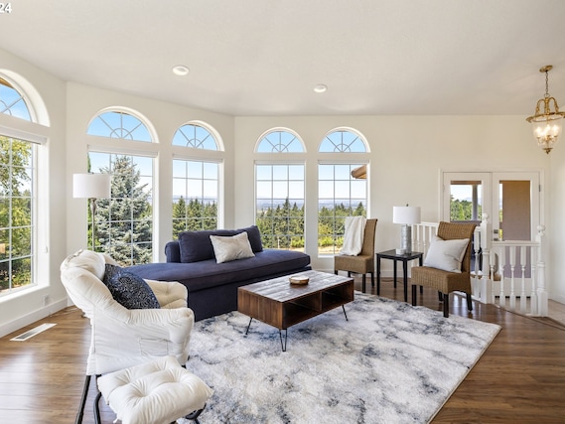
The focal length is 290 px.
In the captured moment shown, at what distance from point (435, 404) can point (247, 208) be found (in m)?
3.92

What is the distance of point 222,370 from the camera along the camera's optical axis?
2.16 meters

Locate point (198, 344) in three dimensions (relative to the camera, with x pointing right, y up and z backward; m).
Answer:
(-0.75, -1.18, -2.57)

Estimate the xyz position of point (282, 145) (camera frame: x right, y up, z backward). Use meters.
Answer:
(0.00, 1.20, -5.21)

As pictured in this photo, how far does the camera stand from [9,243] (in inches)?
122

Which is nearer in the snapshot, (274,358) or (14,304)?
(274,358)

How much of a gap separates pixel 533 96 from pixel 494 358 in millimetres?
3949

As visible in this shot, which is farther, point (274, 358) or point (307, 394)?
point (274, 358)

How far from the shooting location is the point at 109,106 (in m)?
3.93

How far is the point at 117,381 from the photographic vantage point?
1383 mm

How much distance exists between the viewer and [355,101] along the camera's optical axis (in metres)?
4.42

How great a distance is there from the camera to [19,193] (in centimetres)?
320

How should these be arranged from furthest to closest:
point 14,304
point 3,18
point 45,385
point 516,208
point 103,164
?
1. point 516,208
2. point 103,164
3. point 14,304
4. point 3,18
5. point 45,385

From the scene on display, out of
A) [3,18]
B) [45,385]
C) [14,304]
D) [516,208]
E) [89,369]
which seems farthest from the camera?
[516,208]

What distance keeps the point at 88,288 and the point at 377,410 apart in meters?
1.83

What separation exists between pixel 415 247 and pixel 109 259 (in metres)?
4.37

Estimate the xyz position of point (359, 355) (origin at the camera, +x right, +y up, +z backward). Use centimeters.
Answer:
(64, -119, -237)

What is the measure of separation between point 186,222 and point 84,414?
3.17 meters

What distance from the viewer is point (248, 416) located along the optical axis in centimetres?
169

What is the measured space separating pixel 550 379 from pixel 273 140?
4.54 metres

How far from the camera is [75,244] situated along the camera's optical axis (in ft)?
12.2

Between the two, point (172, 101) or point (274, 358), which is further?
point (172, 101)

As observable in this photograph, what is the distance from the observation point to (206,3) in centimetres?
234
